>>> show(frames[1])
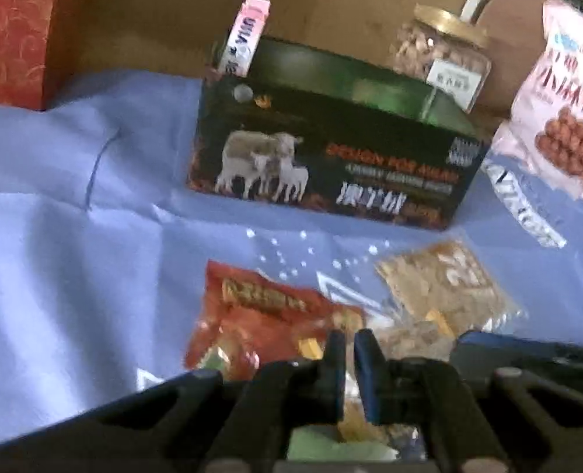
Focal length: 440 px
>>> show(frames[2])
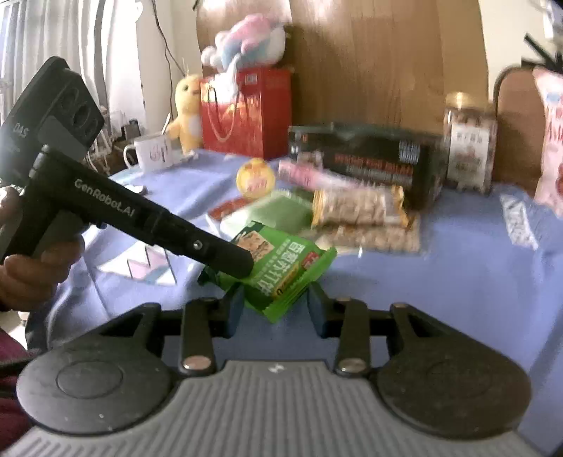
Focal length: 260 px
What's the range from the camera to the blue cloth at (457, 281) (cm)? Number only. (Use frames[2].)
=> 16.2
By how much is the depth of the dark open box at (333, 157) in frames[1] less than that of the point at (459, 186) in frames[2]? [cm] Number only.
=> 5.4
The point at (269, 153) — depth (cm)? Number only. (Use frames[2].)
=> 53.2
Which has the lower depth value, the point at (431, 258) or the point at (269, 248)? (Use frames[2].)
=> point at (269, 248)
